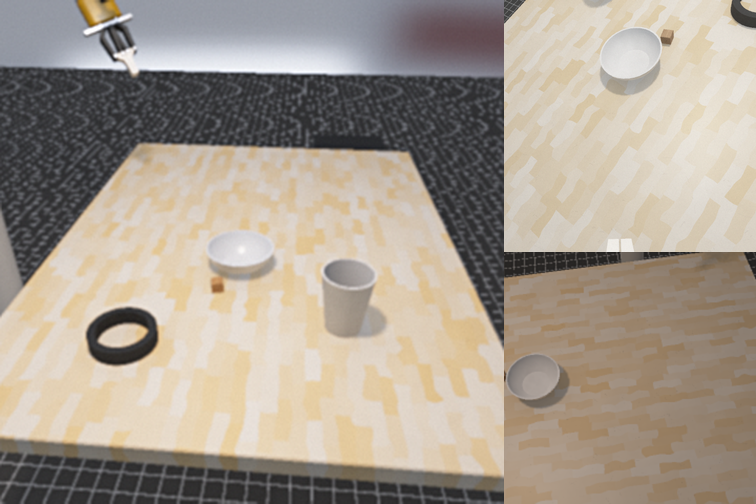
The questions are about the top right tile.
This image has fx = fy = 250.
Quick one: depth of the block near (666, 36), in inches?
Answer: 19.1 inches
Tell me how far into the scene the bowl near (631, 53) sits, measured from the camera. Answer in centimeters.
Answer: 50.8 centimeters
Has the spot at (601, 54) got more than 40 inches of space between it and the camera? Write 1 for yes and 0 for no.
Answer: 0
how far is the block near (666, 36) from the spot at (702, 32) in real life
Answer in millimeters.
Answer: 71 millimeters
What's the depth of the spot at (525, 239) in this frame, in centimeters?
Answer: 40.7 centimeters
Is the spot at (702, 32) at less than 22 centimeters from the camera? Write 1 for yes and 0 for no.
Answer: 0
